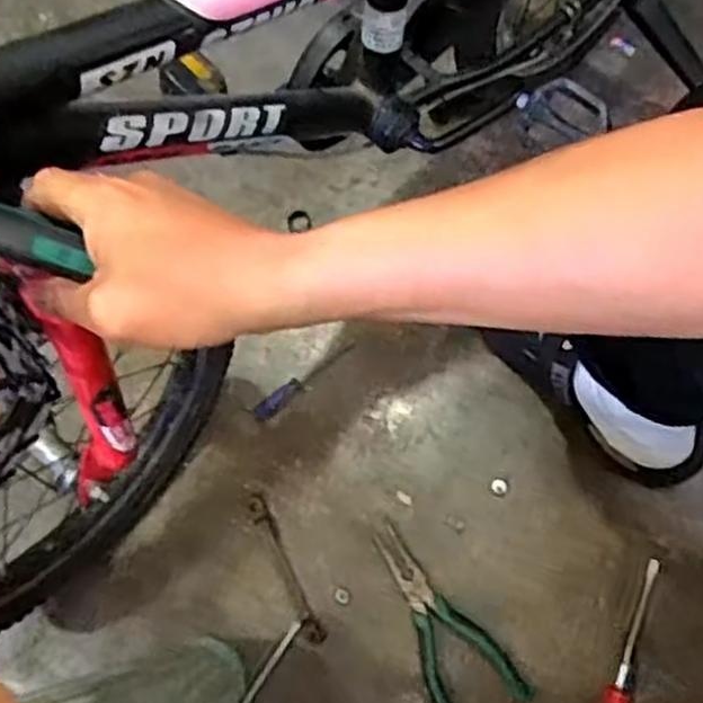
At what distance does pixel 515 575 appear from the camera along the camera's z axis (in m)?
0.807

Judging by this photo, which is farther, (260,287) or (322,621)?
(322,621)

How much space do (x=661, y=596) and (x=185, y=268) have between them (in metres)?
0.611

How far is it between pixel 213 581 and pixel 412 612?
0.613 ft

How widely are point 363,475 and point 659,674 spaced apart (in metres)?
0.312

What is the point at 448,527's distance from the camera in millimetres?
821

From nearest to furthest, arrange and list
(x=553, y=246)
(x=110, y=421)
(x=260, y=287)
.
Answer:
(x=553, y=246) → (x=260, y=287) → (x=110, y=421)

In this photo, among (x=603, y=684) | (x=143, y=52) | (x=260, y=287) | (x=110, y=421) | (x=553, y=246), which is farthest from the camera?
(x=603, y=684)

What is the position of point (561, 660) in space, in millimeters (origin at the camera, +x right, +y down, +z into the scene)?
(186, 270, 786)

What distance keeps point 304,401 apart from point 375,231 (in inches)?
21.33

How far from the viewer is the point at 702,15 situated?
0.969 m

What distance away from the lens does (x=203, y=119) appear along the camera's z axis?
1.790 ft

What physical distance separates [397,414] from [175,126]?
0.425 meters

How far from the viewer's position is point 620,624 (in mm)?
792

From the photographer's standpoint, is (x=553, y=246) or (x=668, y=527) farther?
(x=668, y=527)

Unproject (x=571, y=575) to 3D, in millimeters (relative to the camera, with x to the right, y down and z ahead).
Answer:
(201, 201, 804)

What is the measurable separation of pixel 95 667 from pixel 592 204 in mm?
708

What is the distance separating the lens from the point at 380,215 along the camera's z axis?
353 millimetres

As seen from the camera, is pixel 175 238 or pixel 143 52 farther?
pixel 143 52

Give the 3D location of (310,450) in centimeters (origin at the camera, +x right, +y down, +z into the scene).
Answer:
(-4.1, 9.7, 87.9)

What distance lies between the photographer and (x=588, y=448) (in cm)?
84.9

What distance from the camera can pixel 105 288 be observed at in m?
0.363

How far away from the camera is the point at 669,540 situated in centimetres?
81.6
